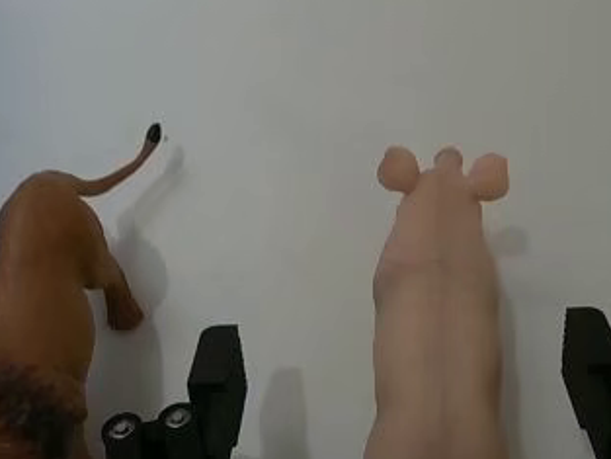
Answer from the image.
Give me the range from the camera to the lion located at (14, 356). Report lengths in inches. About 6.5 inches from the camera.
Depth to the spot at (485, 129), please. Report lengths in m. Maybe 0.232 meters.
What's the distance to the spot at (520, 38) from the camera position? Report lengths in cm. The camera is 24.3 centimeters from the spot at (520, 38).
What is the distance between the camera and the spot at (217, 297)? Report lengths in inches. Depth: 8.7 inches.
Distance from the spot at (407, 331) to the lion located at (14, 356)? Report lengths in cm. Best guess: 8.0 centimeters.
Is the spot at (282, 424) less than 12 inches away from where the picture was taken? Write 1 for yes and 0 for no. 1
